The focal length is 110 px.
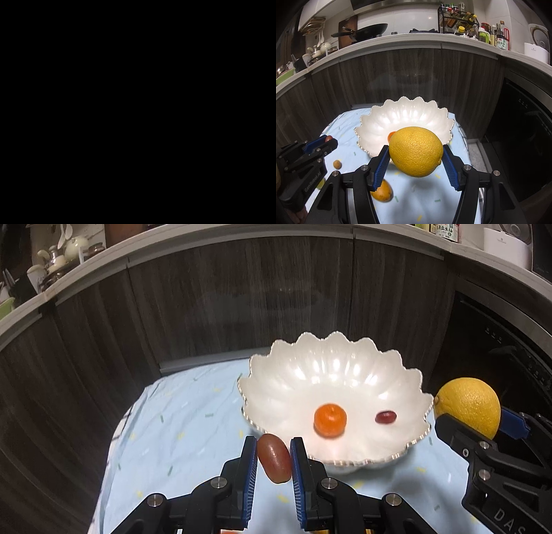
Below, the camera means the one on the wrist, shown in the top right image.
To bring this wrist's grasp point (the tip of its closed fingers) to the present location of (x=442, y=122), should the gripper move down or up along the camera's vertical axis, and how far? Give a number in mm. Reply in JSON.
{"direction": "up", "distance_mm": 24}

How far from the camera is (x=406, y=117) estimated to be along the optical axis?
40.0cm

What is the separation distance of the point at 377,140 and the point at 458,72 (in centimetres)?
50.1

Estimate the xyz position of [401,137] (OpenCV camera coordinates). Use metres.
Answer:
(-0.013, 0.018, 0.101)

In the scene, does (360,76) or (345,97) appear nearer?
(360,76)

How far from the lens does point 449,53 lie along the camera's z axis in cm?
44.0

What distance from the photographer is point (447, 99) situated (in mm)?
596

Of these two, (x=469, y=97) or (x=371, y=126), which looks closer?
(x=371, y=126)

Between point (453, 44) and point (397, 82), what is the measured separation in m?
0.359

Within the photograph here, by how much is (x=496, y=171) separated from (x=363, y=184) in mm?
103

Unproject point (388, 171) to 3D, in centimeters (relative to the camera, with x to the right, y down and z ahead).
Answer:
(-6.7, 13.3, 24.0)

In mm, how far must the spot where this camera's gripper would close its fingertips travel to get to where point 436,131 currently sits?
212

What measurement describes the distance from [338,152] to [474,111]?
2.504 feet

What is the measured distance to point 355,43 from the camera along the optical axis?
0.383m

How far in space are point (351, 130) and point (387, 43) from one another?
0.431 meters

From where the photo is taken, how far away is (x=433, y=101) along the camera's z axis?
375 millimetres

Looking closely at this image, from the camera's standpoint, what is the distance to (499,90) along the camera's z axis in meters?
0.491

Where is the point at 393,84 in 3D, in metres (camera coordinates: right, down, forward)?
(-0.118, -0.189, 0.556)

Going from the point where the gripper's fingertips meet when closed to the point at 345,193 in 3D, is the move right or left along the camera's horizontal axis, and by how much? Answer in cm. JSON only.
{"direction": "left", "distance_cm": 5.6}

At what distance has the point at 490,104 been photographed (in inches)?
23.12

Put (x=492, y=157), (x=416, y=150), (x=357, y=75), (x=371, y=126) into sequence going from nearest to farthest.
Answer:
(x=416, y=150) → (x=371, y=126) → (x=357, y=75) → (x=492, y=157)

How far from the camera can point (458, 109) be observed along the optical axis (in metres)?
0.633

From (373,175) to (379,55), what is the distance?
556 mm

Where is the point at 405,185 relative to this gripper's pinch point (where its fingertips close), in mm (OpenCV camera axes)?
(-25, 117, 78)

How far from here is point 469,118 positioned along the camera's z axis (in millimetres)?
672

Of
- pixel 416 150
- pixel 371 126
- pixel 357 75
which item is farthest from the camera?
pixel 357 75

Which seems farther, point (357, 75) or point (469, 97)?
point (469, 97)
